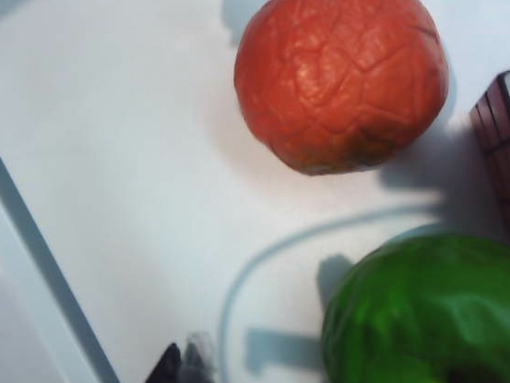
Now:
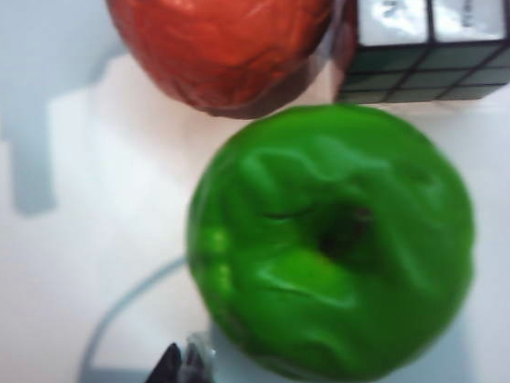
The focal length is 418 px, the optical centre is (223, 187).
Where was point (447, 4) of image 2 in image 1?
out of view
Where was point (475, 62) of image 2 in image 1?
out of view
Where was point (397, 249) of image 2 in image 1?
out of view
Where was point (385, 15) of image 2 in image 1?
out of view
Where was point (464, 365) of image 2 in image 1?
out of view
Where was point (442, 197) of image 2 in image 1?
out of view
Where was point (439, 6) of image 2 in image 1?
out of view
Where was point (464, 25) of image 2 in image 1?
out of view
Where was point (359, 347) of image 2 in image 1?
out of view
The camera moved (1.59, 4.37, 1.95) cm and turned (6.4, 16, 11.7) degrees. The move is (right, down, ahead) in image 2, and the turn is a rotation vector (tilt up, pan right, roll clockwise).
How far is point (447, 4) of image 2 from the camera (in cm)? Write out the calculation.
Same point in image 1: out of view, so can't triangulate
Estimated depth ≈ 10.9 cm
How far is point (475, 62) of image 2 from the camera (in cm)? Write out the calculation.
Same point in image 1: out of view, so can't triangulate
Estimated depth ≈ 12.1 cm
